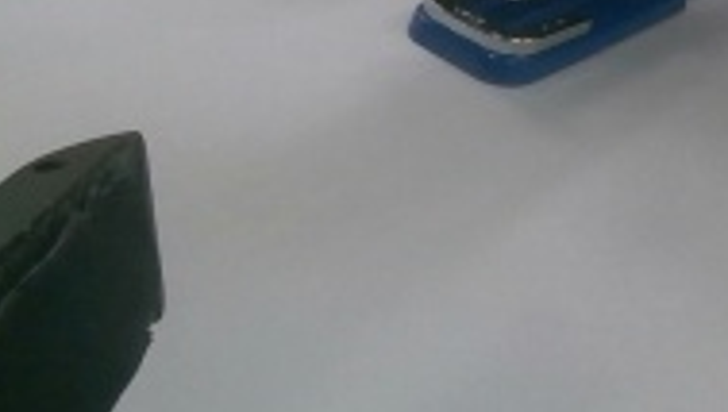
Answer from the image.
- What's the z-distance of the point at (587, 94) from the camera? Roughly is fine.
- 12 inches
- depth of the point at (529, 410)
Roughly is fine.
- 7 inches
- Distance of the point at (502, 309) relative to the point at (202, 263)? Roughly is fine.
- 3 inches
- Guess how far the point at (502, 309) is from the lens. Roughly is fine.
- 8 inches
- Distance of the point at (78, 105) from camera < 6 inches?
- no
